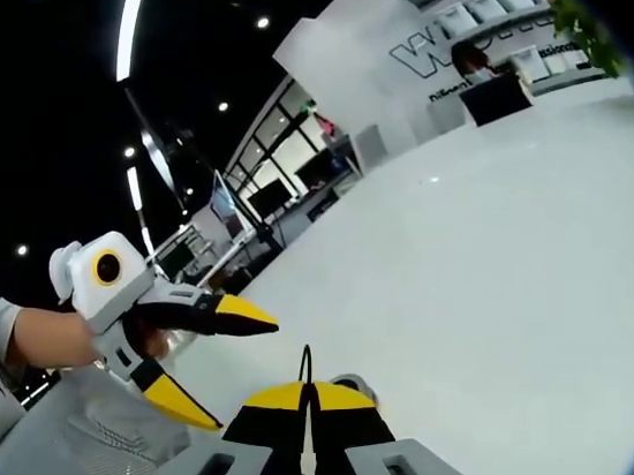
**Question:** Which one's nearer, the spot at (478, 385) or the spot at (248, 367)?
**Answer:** the spot at (478, 385)

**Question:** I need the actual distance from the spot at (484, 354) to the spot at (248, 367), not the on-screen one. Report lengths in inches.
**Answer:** around 10.6 inches

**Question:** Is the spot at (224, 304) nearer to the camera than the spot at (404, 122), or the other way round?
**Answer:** the spot at (224, 304)

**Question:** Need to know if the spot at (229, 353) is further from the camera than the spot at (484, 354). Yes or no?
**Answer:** yes

